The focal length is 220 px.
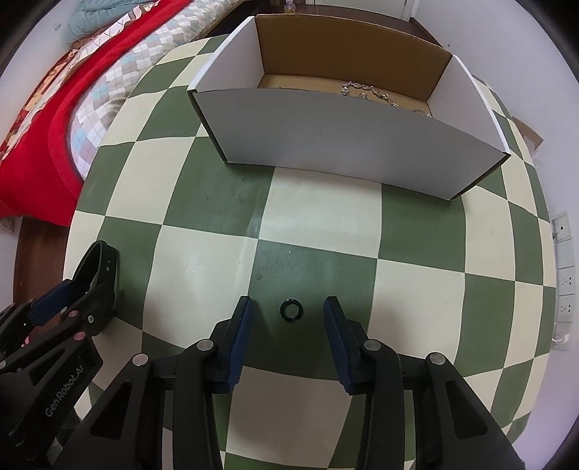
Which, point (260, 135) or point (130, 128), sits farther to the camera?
point (130, 128)

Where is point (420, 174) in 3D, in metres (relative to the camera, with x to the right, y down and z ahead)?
(0.084, -0.045, 0.119)

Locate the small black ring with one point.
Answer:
(290,310)

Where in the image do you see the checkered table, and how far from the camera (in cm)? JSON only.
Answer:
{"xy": [321, 231], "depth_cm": 13.6}

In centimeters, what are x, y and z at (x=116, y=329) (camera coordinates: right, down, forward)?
(-13.4, 6.5, 12.7)

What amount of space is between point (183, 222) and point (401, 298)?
0.15 meters

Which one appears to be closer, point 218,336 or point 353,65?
point 218,336

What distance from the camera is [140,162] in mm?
158

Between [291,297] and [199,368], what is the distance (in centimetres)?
7.5

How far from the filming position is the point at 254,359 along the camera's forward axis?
12.1 cm

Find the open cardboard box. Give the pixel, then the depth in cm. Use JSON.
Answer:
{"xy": [347, 141], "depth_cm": 10.8}

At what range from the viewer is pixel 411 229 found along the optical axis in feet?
0.43

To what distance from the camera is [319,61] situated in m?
0.15

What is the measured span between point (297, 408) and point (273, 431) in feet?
0.09

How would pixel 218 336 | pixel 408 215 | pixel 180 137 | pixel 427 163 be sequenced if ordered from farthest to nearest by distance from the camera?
1. pixel 180 137
2. pixel 408 215
3. pixel 427 163
4. pixel 218 336

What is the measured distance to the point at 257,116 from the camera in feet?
0.33

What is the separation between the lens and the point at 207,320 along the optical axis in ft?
0.42

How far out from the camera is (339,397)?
113 millimetres

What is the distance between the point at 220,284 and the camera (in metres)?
0.13

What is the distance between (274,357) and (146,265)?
0.11 m
